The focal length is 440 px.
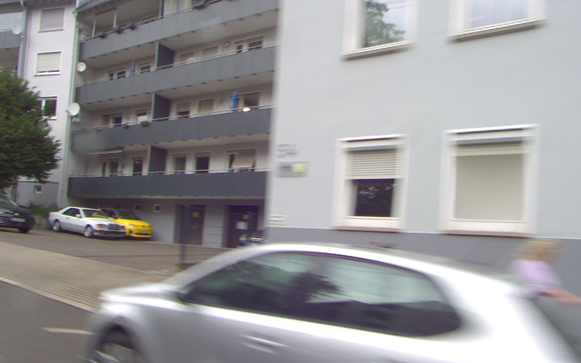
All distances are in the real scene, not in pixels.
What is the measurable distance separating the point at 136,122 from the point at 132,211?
520cm

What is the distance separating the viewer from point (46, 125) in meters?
25.0

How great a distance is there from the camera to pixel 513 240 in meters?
6.04

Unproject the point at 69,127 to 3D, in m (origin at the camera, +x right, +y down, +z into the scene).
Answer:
(-13.64, -3.15, 28.13)

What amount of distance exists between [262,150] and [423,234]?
15.8m

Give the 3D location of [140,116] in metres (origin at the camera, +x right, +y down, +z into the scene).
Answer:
(-9.19, -3.81, 28.02)

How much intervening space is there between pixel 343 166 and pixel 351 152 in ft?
0.94

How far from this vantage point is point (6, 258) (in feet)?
33.5

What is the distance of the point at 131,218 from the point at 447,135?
73.2 feet

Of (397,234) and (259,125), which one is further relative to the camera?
(259,125)

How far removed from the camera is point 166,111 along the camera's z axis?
2541 cm

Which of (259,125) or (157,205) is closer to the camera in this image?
(259,125)

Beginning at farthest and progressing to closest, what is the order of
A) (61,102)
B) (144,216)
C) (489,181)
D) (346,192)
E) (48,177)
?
1. (61,102)
2. (144,216)
3. (48,177)
4. (489,181)
5. (346,192)

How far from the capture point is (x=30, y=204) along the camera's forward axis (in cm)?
2834

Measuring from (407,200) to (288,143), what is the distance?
8.24 ft

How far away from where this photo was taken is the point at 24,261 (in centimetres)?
989

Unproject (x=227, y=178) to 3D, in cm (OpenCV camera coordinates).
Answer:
(-294, -10, 2104)

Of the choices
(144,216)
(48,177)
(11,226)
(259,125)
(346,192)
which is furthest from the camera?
(144,216)

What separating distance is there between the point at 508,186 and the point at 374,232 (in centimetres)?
539

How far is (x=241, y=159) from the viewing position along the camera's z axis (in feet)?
74.1

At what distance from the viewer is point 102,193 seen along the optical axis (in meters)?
26.1

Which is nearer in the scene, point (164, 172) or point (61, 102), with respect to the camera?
point (164, 172)

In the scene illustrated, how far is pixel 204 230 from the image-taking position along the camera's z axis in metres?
23.6
